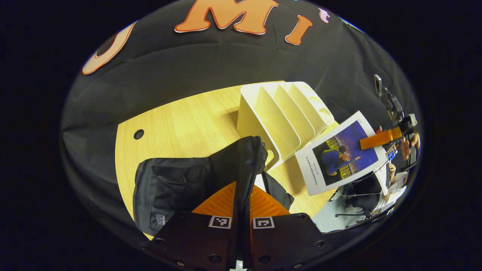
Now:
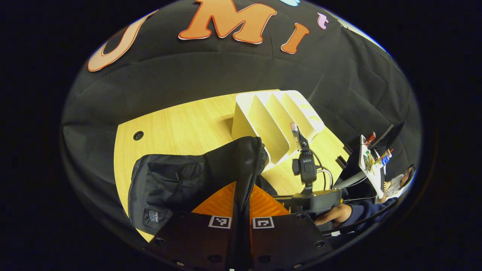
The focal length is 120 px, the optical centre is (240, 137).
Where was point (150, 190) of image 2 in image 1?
[156, 193]
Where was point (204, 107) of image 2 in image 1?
[206, 100]
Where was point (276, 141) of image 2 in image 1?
[284, 135]
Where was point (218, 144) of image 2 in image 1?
[222, 140]
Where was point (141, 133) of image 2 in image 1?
[141, 131]
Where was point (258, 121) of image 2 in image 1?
[265, 113]
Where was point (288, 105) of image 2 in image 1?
[297, 97]
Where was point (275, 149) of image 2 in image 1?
[284, 144]
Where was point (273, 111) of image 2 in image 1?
[280, 103]
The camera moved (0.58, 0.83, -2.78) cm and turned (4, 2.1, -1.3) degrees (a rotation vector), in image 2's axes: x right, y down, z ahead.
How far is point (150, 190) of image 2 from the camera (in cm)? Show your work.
In image 1: (156, 193)
Lens distortion: too large to triangulate
Depth ~ 22.8 cm
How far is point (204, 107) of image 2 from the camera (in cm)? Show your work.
In image 1: (206, 100)
Lens distortion: too large to triangulate
Depth ~ 55.5 cm
